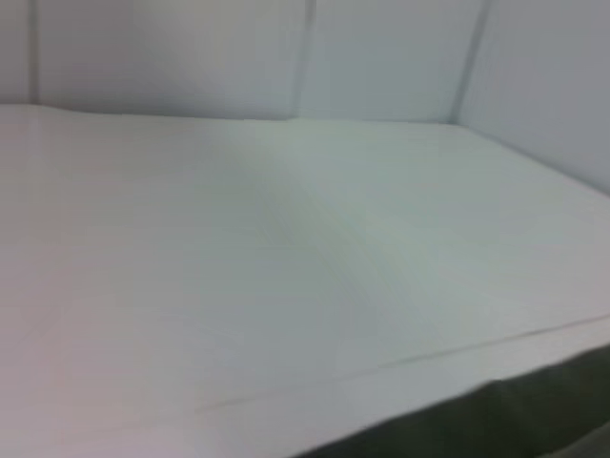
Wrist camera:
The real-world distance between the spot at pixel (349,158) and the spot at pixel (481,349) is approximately 426 millimeters.
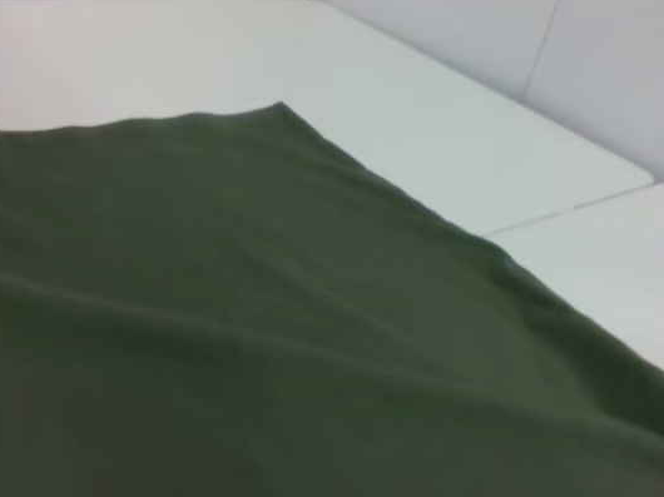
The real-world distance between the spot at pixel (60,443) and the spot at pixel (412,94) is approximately 631 millimeters.
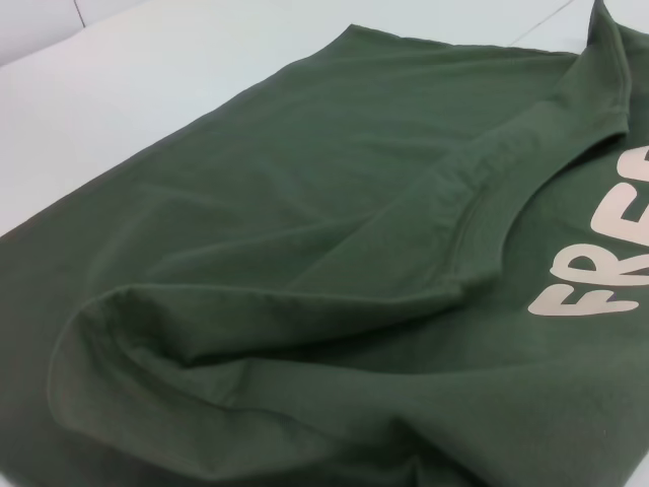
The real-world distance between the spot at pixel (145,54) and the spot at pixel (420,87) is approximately 354 millimeters.
